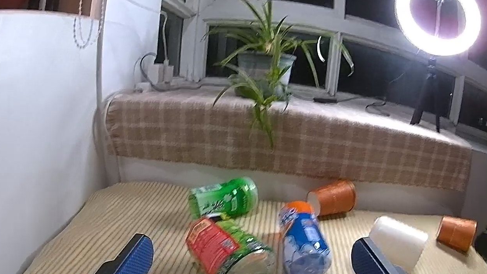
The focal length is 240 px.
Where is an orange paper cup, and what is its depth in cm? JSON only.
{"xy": [337, 196], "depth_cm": 44.0}
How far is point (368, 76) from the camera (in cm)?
110.7
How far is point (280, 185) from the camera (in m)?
0.511
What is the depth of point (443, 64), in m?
0.980
